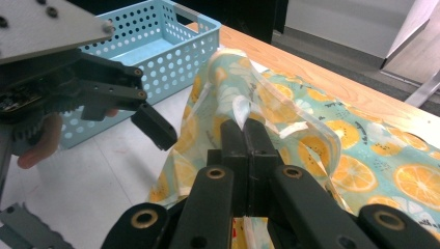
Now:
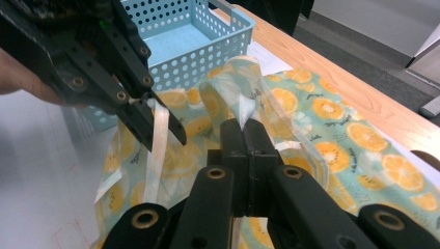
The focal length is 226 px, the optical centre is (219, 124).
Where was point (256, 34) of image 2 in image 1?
[228, 42]
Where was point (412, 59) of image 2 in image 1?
[384, 60]
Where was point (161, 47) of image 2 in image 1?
[131, 60]
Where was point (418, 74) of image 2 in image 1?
[393, 73]
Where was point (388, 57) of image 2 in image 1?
[363, 61]
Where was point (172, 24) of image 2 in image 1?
[144, 39]
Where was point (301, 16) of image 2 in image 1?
[276, 31]
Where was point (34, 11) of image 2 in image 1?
moved
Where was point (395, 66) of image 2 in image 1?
[371, 69]
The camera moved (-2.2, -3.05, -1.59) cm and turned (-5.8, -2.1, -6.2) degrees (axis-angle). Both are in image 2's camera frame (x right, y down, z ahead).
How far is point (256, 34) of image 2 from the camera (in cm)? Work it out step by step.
Same point in image 1: (228, 42)
Lens distortion: small
With the camera's turn undone = (228, 42) rotated by (5.8, 2.1, 6.2) degrees = (247, 17)
Parallax in y = 17 - 34 = -17 px
Pixels from centre = 17 - 124 = -107 px
Depth = (focal length * move down - pixels from centre * move ahead) / parallax = (226 * (-3.05) - (-107) * (-1.59)) / (-17) = (-689.3 - 170.13) / (-17) = -859.43 / (-17) = 50.6 cm
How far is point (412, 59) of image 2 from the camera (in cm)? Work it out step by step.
Same point in image 1: (384, 60)
Lens distortion: small
With the camera's turn undone = (384, 60) rotated by (5.8, 2.1, 6.2) degrees = (410, 52)
Parallax in y = 52 - 59 = -7 px, too small to triangulate
Estimated depth ~ 133.2 cm
